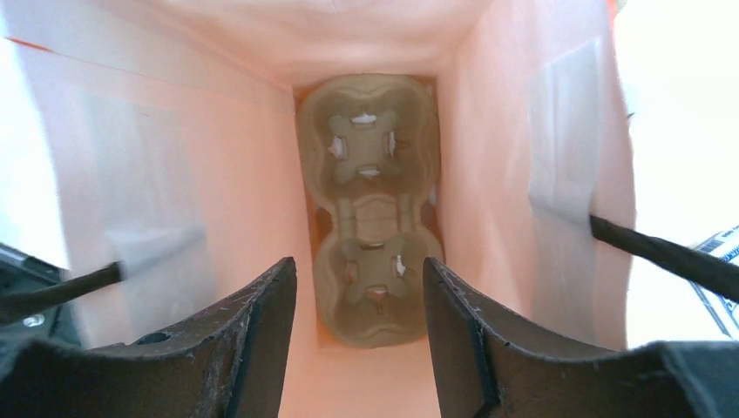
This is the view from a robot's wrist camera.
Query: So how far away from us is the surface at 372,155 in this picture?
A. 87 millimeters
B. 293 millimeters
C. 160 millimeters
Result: B. 293 millimeters
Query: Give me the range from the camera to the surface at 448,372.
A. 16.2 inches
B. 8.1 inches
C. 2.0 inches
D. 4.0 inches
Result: D. 4.0 inches
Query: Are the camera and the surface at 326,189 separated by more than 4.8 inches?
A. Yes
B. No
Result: A. Yes
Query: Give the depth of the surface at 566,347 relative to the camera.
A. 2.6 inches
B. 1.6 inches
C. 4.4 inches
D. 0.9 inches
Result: A. 2.6 inches
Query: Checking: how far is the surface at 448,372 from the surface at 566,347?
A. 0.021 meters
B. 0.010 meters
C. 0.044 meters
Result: C. 0.044 meters
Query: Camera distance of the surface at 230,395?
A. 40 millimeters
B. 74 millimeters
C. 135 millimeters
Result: B. 74 millimeters
